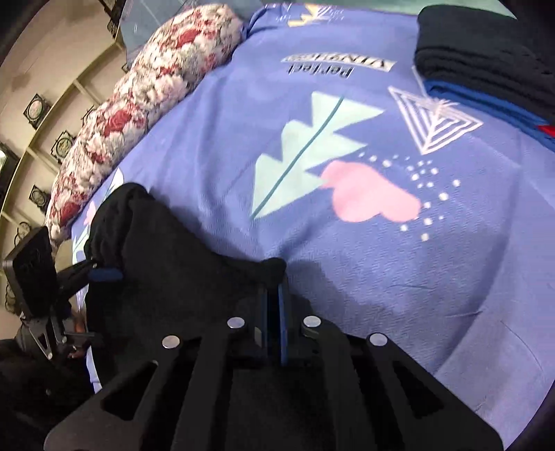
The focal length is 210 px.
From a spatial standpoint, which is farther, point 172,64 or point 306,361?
point 172,64

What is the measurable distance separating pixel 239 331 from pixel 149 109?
21.93 inches

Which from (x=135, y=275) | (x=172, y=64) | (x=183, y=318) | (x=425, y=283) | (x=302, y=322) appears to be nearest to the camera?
(x=302, y=322)

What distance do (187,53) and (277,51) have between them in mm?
282

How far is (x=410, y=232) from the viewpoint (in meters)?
0.120

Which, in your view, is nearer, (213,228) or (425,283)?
(425,283)

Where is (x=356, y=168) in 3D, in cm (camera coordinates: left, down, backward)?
(-6.4, -4.6, -15.6)

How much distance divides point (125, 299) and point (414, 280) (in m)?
0.251

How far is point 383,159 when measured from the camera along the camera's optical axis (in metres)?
0.148

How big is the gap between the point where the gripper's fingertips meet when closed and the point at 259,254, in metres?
0.036

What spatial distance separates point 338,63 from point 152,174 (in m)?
0.319

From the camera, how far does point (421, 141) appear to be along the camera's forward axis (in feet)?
0.451

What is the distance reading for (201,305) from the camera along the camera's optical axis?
144mm

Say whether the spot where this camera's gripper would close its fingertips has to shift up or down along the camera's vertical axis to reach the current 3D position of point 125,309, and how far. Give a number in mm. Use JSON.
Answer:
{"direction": "down", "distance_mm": 49}

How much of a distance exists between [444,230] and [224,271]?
0.519ft

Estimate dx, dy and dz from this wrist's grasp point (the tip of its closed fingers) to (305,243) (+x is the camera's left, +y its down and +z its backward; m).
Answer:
(-0.020, -0.025, -0.019)

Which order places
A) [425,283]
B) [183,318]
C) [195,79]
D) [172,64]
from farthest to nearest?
[195,79] → [172,64] → [183,318] → [425,283]

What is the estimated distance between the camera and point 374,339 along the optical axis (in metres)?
0.067

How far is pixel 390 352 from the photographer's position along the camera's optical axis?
59mm

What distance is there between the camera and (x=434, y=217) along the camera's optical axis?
0.115 meters

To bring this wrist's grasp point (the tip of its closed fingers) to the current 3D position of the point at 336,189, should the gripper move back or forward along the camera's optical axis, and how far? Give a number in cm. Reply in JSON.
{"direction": "forward", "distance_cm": 2.6}

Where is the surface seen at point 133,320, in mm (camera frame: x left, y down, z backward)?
(137, 91, -158)

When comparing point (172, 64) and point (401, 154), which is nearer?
point (401, 154)

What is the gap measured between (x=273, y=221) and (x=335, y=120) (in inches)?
4.62

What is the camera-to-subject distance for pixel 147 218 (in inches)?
7.55

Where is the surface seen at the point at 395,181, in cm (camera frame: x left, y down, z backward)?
(-8.9, -3.3, -13.7)

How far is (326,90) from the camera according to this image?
0.201m
